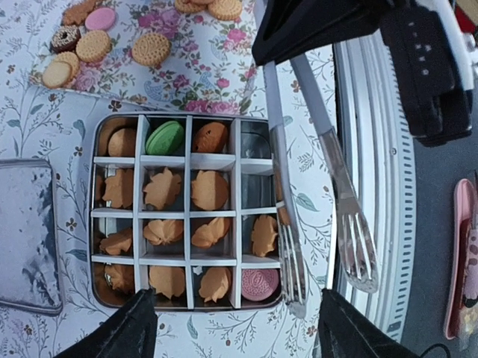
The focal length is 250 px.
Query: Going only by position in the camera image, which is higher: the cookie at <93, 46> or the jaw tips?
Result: the cookie at <93, 46>
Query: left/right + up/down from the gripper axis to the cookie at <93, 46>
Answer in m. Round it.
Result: left by 0.18 metres, up by 0.12 metres
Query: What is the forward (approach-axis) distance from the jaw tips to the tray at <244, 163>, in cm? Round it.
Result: 15 centimetres
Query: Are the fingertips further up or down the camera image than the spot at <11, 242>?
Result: down
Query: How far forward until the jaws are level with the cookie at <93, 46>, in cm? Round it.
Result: 24 centimetres
